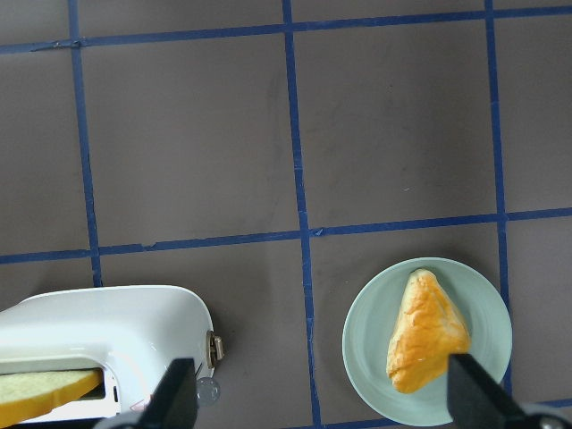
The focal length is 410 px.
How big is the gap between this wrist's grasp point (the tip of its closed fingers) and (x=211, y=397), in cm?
22.6

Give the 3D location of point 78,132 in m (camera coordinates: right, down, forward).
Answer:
(-0.244, -0.091, 0.473)

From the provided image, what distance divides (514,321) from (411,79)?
316 millimetres

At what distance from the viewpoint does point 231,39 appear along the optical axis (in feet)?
1.547

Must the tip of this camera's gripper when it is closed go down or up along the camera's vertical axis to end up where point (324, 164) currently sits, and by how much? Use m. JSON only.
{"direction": "up", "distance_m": 0.115}

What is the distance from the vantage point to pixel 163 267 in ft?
1.587

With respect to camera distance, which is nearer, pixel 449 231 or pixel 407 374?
pixel 407 374

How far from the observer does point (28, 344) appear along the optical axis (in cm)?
32.4

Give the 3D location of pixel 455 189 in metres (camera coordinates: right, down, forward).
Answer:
(0.195, -0.027, 0.491)

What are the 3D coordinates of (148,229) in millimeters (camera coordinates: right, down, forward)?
(-166, 20, 481)

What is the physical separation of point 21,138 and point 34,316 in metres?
0.219

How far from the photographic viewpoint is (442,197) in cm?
49.1

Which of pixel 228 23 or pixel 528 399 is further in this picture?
pixel 528 399

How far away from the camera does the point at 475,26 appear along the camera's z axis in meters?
0.481

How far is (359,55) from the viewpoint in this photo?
478mm

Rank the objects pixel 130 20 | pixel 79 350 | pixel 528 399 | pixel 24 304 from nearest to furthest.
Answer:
pixel 79 350, pixel 24 304, pixel 130 20, pixel 528 399

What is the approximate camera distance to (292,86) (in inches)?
18.81

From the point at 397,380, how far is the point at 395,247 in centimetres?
15.0

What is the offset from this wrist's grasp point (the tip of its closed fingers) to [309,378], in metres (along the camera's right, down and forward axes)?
(0.011, 0.141, 0.337)

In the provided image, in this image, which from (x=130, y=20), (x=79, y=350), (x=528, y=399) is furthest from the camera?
(x=528, y=399)

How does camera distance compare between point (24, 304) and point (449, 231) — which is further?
point (449, 231)

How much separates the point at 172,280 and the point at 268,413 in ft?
0.648

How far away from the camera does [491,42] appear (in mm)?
482

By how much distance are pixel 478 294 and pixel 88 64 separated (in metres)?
0.521

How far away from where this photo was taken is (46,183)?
0.475 m

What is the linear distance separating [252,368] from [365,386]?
13.5 centimetres

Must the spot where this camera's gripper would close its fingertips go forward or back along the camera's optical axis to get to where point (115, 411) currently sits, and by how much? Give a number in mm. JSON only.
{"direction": "forward", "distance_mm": 171}
